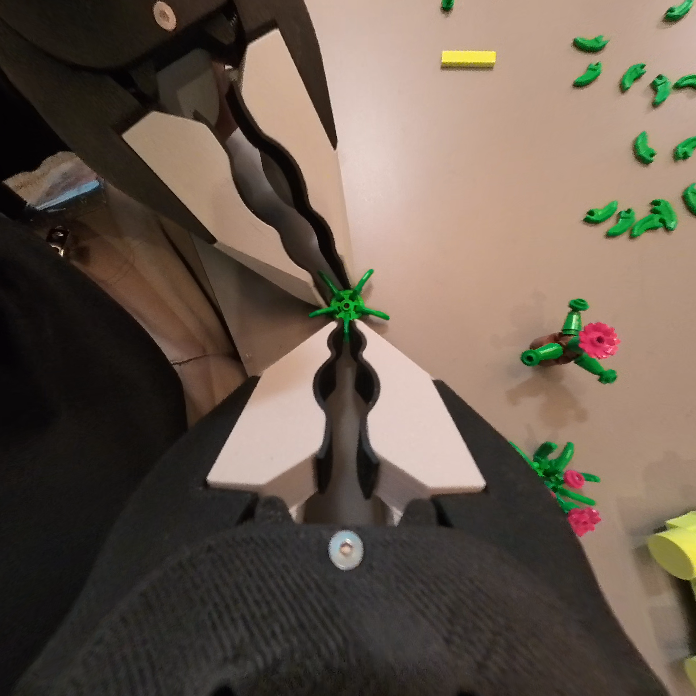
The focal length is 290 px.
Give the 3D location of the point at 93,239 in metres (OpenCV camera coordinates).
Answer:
(-0.191, -0.082, 0.220)

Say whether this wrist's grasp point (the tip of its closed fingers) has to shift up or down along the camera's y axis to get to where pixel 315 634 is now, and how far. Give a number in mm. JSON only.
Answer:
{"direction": "down", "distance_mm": 55}

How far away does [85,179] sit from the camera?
0.745 ft

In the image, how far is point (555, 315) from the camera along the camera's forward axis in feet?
0.515

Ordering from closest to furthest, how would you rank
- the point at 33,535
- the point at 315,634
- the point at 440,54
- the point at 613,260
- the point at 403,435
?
the point at 315,634
the point at 403,435
the point at 33,535
the point at 613,260
the point at 440,54

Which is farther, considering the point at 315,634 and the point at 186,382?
the point at 186,382

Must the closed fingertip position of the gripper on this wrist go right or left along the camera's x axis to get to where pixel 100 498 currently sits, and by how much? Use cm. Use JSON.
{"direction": "left", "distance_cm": 10.6}

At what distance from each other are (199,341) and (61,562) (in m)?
0.134

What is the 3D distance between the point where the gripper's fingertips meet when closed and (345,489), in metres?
0.087

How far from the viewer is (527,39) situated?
181mm

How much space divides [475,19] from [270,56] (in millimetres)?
172

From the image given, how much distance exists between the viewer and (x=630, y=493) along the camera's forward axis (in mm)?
143

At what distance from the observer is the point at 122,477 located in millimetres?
133

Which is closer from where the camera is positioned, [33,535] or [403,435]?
[403,435]

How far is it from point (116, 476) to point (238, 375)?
7.4 cm

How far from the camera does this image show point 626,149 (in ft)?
0.548

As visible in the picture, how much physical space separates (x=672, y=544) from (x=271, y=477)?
0.169m

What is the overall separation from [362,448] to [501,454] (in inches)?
1.33

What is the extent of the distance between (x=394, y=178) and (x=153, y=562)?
195 millimetres

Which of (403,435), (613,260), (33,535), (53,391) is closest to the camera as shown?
(403,435)

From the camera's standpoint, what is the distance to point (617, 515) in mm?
142

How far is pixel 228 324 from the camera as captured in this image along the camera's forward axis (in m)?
0.166

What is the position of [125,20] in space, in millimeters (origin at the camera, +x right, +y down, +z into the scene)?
(-63, -92, 82)

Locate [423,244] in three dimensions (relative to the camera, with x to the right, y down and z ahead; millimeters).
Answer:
(43, -59, 167)

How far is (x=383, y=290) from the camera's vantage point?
0.165m

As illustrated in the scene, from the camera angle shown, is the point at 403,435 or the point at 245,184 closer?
the point at 403,435

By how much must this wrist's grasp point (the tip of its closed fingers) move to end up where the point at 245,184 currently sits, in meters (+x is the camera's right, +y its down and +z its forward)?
(-0.063, -0.086, 0.027)
